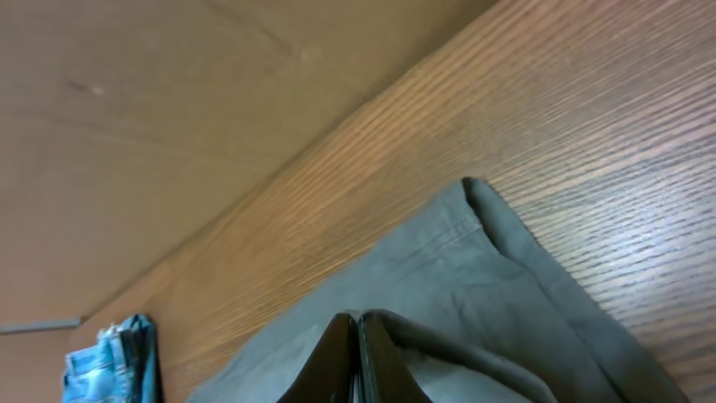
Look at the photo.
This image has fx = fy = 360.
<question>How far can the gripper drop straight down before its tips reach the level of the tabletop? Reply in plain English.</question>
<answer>The tips are 18.1 centimeters up.</answer>
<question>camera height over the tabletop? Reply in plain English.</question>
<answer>It's 25.9 centimeters up.</answer>
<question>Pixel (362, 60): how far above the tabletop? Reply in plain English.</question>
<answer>It's 4.8 centimeters up.</answer>
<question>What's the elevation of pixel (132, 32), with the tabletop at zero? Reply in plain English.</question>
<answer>It's 20.1 centimeters up.</answer>
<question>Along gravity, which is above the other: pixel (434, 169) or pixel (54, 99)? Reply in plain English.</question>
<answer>Pixel (54, 99) is higher.</answer>
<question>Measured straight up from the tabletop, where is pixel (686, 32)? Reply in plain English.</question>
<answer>Its height is 0.0 centimeters.</answer>
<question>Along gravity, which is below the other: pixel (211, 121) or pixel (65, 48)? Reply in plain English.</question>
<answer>Pixel (211, 121) is lower.</answer>
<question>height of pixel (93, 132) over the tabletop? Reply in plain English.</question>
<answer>Its height is 18.8 centimeters.</answer>
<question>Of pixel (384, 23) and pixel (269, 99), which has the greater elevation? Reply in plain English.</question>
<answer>It's pixel (269, 99).</answer>
